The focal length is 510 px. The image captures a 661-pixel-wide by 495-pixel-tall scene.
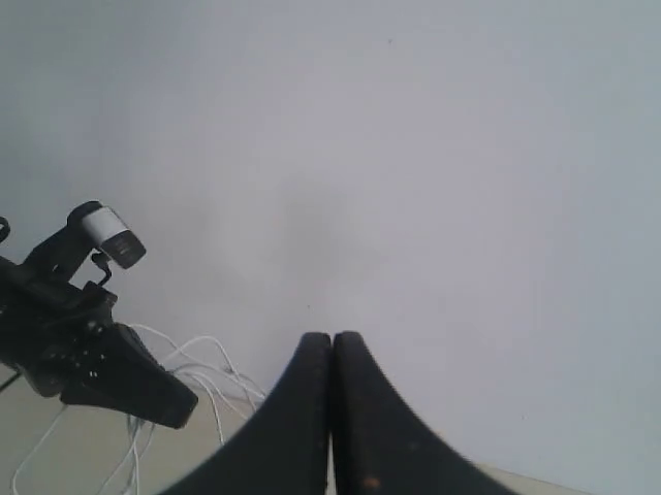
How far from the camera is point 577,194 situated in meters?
0.559

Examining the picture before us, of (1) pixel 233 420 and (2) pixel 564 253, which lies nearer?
(2) pixel 564 253

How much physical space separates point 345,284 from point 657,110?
0.390 metres

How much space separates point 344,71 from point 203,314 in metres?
0.400

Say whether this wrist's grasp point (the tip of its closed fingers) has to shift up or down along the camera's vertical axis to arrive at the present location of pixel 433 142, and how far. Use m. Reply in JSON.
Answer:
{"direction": "up", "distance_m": 0.132}

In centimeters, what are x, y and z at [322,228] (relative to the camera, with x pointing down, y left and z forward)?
(-0.1, 0.8, 64.7)

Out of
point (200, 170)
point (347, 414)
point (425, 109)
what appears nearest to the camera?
point (347, 414)

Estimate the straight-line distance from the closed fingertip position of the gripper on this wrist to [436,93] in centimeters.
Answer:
49.5

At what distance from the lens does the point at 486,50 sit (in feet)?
1.761

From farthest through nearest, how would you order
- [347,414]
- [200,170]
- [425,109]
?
[200,170] > [425,109] > [347,414]

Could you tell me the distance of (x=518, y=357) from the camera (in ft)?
2.083

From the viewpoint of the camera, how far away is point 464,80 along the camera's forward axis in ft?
1.813

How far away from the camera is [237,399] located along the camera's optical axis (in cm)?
77.2

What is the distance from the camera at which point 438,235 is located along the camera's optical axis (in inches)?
24.03

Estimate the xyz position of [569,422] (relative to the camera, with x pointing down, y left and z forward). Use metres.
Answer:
(0.242, -0.302, 0.645)

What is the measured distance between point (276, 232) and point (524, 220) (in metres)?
0.304

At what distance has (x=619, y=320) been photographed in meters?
0.590

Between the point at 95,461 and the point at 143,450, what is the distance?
0.180 ft

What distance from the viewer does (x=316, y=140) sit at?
614 mm

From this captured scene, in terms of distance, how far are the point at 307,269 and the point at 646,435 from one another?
0.463 meters

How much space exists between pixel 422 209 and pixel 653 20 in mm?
289

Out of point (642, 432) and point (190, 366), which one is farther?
point (190, 366)

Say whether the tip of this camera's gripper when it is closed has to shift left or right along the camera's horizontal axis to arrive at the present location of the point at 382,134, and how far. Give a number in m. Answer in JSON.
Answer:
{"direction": "right", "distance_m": 0.061}

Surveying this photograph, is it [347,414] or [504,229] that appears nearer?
[347,414]

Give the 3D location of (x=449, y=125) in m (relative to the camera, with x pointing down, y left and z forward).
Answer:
(-0.117, -0.135, 0.570)

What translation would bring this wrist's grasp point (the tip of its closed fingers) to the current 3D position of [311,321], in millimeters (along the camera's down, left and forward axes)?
(92, 26, 573)

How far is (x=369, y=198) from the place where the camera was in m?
0.619
